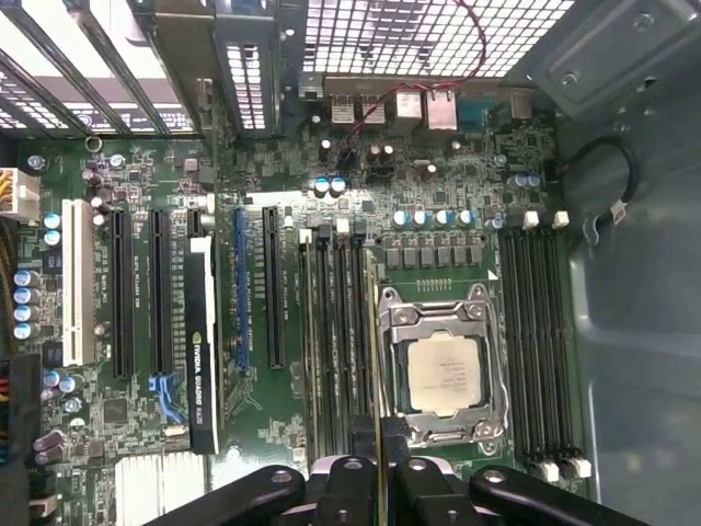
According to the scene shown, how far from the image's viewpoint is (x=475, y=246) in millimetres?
262

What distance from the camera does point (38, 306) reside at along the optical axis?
22.8 centimetres

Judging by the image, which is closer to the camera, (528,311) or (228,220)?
(228,220)

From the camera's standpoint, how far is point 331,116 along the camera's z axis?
0.251 meters

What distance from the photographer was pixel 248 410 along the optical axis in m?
0.242

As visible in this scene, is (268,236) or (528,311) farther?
(528,311)

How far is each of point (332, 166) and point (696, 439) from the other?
0.748 feet

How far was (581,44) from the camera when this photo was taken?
19.6 cm

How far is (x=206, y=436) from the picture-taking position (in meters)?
0.173

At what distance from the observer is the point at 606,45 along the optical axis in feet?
0.613

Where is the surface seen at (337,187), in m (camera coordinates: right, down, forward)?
(-0.006, -0.047, 0.251)

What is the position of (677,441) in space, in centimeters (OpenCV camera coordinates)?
(15.8, 8.3, 20.7)

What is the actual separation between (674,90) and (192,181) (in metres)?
0.245

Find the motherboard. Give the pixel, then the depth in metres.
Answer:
(274, 163), 0.255 metres

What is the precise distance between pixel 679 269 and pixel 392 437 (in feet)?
0.548

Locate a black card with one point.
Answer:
[200, 340]

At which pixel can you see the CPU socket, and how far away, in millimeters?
(444, 373), 252 millimeters

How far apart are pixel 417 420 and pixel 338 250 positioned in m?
0.108

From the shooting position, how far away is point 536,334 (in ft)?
0.879

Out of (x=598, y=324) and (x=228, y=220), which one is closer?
(x=228, y=220)
